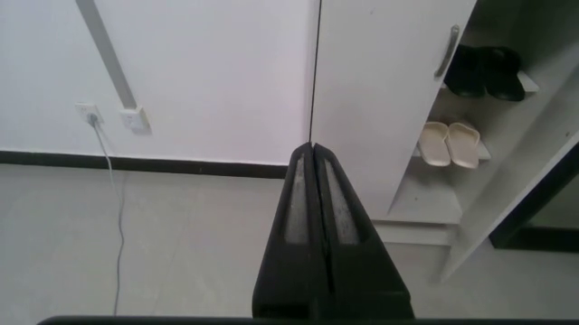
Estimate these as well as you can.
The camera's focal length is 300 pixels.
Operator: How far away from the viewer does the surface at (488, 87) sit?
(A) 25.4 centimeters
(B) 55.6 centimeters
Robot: B
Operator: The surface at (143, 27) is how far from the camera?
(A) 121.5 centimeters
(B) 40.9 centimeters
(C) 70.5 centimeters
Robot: C
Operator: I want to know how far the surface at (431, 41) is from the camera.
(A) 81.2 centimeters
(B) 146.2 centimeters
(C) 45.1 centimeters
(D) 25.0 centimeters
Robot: C
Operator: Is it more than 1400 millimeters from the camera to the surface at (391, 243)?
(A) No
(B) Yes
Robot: A
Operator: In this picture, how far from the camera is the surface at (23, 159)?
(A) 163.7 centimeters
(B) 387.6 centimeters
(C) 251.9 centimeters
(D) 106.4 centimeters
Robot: D
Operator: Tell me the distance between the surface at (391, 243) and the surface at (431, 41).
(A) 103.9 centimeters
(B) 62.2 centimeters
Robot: B
